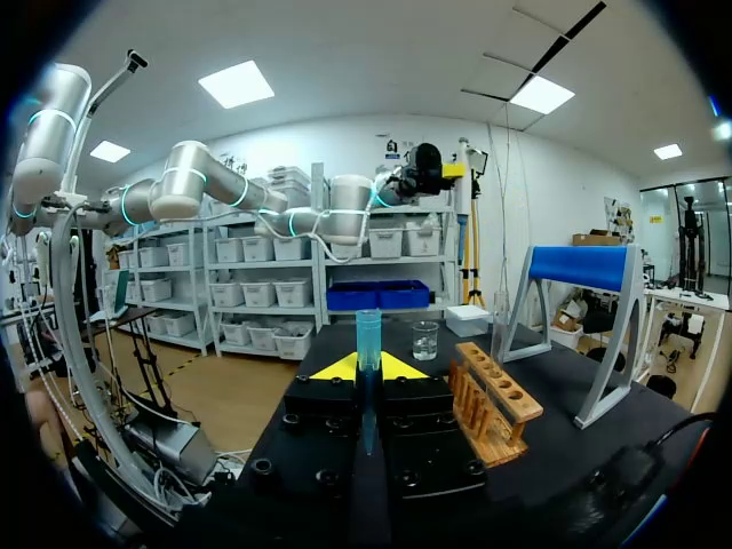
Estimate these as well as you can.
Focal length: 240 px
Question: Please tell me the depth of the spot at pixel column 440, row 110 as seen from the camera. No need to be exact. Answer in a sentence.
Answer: The spot at pixel column 440, row 110 appears at a camera distance of 8 feet.

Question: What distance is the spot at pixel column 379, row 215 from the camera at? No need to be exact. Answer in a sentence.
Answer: The spot at pixel column 379, row 215 is at a depth of 7 feet.

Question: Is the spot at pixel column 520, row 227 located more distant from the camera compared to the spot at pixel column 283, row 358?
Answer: Yes

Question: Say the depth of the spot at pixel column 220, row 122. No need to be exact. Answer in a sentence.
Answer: The camera sees the spot at pixel column 220, row 122 at a depth of 7 feet.

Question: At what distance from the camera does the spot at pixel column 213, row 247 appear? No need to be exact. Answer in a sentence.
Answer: The distance between the lens and the spot at pixel column 213, row 247 is 7 feet.

